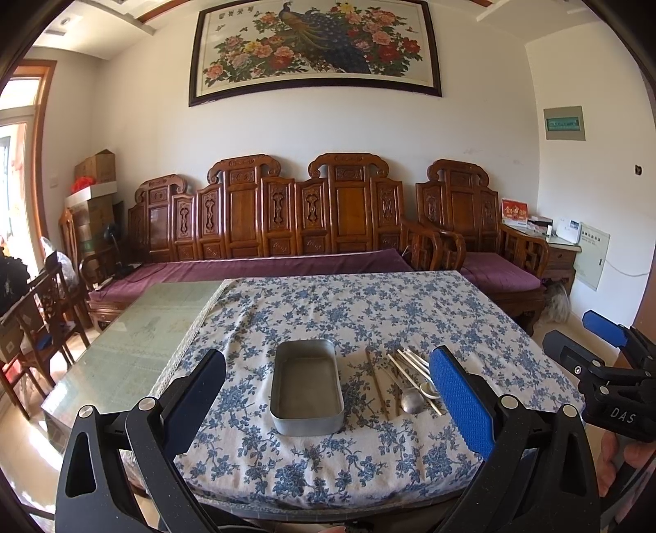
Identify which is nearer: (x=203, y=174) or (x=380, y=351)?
(x=380, y=351)

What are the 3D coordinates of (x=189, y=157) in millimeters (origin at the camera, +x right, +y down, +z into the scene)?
(-1007, -887, 1481)

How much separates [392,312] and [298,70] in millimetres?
1645

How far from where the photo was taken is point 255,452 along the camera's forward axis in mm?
333

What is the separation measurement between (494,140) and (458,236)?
116.9 centimetres

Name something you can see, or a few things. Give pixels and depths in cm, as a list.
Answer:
- desk (328, 304): 79.3 cm

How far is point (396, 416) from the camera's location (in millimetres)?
400

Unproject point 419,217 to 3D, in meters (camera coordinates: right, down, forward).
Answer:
(0.614, -0.410, 1.581)

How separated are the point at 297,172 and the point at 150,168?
120.9 centimetres

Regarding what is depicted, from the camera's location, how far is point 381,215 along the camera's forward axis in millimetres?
1585

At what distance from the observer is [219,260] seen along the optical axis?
156.8cm

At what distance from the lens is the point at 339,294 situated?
85.2 centimetres

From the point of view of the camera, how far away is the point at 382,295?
2.748 feet

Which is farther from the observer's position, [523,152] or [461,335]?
[523,152]

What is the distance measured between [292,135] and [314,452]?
1.687 m

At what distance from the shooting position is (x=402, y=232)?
156.5 cm

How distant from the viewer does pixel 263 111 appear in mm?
1394

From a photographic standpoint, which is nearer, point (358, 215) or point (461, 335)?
point (461, 335)
